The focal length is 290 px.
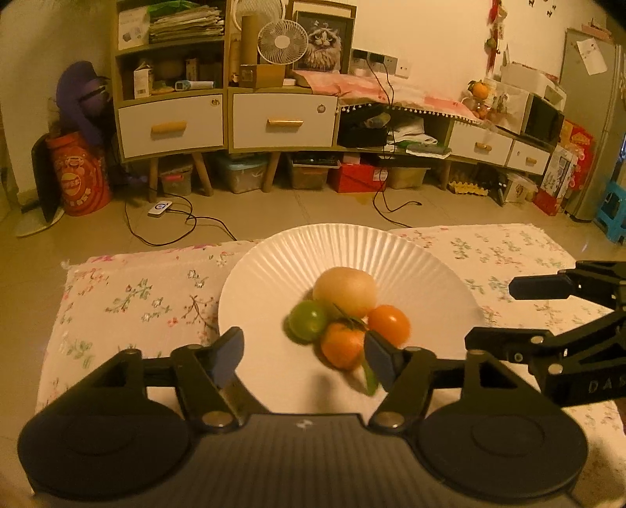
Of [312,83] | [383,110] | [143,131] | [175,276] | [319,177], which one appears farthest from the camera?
[319,177]

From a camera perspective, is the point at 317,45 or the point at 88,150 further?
the point at 317,45

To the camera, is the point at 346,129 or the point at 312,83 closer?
the point at 312,83

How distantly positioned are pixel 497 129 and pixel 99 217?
186.5 centimetres

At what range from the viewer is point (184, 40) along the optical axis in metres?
0.644

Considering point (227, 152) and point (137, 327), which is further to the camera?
point (227, 152)

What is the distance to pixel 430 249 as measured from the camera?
34.1 centimetres

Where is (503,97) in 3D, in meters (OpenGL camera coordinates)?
(1.111, 0.945, -1.122)

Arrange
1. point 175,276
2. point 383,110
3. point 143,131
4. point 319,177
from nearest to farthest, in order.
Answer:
point 175,276 < point 143,131 < point 383,110 < point 319,177

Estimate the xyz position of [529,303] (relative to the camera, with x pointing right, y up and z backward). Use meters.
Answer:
(0.282, -0.045, -0.282)

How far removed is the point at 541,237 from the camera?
1.403ft

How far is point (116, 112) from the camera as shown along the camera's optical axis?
28.23 inches

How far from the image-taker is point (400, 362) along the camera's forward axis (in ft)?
0.341

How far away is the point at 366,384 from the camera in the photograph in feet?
0.626

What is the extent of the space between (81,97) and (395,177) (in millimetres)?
1315

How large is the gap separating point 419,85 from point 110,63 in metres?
1.407

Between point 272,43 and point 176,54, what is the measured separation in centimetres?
35.3

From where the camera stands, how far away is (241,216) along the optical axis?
0.976 m

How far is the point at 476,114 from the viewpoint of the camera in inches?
46.70

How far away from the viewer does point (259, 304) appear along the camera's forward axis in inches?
8.74

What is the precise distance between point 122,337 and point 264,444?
21.5 centimetres

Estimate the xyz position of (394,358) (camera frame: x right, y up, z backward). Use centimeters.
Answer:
(3.5, -3.5, -10.6)

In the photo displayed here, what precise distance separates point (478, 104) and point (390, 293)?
1.569 metres
